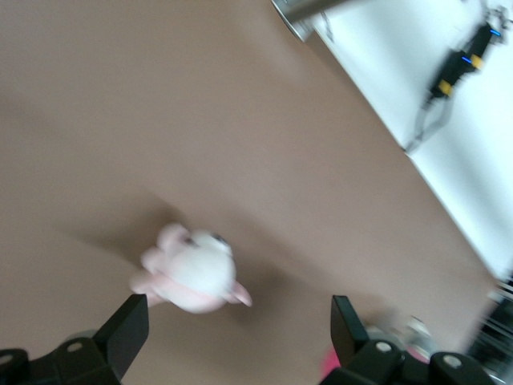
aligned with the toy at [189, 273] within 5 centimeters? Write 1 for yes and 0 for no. 0
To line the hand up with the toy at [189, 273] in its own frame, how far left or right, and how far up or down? Go 8.0 centimeters left and 5.9 centimeters down.
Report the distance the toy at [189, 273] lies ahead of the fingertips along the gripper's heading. It's 23.4 centimeters.
